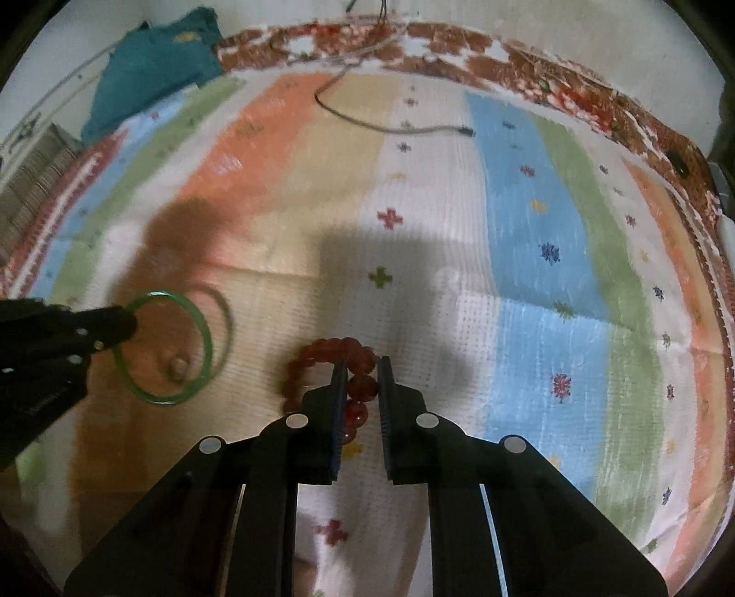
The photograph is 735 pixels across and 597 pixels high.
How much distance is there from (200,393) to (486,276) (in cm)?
21.7

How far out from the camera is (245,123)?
29.3cm

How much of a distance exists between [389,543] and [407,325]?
139mm

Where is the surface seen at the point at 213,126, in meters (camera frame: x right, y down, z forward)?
(-0.213, -0.242, 0.297)

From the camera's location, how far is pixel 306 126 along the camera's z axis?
0.928 feet

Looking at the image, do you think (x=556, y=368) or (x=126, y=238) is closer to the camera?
(x=556, y=368)

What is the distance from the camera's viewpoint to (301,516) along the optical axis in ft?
0.423

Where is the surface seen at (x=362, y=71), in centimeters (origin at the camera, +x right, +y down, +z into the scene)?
(-0.7, -39.6, 37.0)

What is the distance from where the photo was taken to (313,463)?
2.50 inches

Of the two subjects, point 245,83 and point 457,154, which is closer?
point 457,154

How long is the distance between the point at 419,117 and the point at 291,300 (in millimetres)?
279

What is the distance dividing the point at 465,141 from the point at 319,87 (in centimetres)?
24.0

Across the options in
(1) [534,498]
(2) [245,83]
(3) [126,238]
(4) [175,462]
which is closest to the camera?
(1) [534,498]

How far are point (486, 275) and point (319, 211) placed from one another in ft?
0.460

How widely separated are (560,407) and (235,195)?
0.320 meters

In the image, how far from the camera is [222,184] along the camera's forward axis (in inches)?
9.49

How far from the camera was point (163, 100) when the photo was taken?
358mm

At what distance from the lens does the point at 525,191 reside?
240mm

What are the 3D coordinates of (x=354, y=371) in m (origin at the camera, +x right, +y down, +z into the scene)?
(-0.005, 0.033, 0.130)

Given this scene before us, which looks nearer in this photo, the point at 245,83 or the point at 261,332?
the point at 261,332

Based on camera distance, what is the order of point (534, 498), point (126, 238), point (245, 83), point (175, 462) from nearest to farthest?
point (534, 498), point (175, 462), point (126, 238), point (245, 83)

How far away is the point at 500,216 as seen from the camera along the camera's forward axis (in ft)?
0.733

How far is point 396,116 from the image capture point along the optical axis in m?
0.294
